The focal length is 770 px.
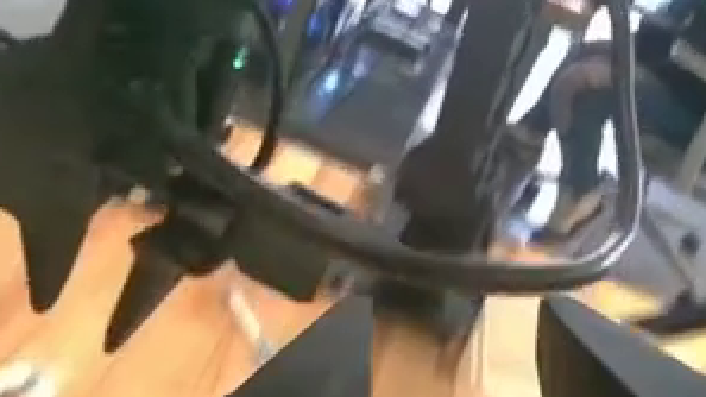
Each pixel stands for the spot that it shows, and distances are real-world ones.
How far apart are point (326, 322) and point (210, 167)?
0.184 m

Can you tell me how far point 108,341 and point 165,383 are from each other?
9.82 inches

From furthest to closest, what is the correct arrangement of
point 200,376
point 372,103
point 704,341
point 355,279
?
point 372,103 → point 704,341 → point 355,279 → point 200,376

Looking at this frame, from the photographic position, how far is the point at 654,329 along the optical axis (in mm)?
649

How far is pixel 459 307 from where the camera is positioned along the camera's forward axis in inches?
27.14

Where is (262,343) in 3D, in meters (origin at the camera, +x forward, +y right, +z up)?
(0.620, -0.071, -0.115)

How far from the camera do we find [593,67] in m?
2.282

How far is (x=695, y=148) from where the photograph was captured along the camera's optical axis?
7.098 ft

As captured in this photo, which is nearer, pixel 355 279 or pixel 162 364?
pixel 162 364

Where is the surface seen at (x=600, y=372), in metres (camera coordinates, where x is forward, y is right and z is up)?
(0.080, 0.026, -0.018)

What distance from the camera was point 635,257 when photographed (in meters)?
2.510

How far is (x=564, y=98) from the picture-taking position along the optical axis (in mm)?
2381

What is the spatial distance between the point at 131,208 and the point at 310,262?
0.470 metres

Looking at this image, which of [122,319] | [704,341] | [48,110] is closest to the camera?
[48,110]

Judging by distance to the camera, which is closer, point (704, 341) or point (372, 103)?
point (704, 341)

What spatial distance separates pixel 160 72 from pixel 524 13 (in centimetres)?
30.6

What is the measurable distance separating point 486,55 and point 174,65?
317mm

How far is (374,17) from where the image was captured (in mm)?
2917

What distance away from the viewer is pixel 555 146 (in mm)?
2494

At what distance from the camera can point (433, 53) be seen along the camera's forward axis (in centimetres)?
287.6

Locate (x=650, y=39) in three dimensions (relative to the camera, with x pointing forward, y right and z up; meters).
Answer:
(2.150, 0.853, 0.457)

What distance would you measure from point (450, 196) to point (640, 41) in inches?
70.32

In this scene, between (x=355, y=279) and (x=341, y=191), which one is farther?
(x=341, y=191)
